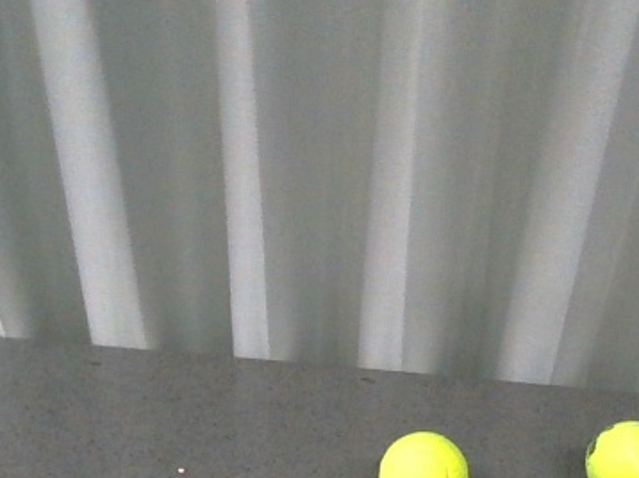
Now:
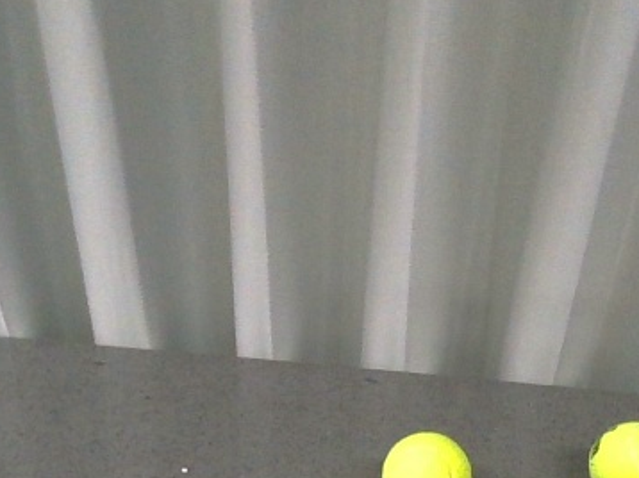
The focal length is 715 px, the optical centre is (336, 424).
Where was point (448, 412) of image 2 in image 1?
[446, 412]
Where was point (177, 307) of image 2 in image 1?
[174, 307]
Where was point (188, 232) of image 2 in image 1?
[184, 232]
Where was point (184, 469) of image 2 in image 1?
[181, 470]
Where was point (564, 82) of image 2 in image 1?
[560, 82]
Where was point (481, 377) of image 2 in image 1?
[478, 376]
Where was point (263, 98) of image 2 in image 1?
[259, 98]
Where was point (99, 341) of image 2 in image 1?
[95, 341]
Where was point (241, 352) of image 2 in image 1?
[238, 352]
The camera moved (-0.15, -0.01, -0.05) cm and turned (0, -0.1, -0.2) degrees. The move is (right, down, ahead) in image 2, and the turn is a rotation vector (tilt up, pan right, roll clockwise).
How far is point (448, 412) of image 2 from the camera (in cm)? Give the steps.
In image 1: (446, 412)
Lens distortion: small
Corrected for the turn = (446, 412) rotated by (0, 0.1, 0.2) degrees = (447, 412)
Parallax in x = 447 - 448 = -1 px, too small to triangulate
Depth by eye ≈ 68.9 cm
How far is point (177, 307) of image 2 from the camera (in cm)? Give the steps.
In image 1: (174, 307)
Lens distortion: small
Corrected for the turn = (174, 307) rotated by (0, 0.1, 0.2) degrees = (176, 306)
Parallax in x = 176 - 177 = -1 px, too small to triangulate
Depth by eye ≈ 76.3 cm
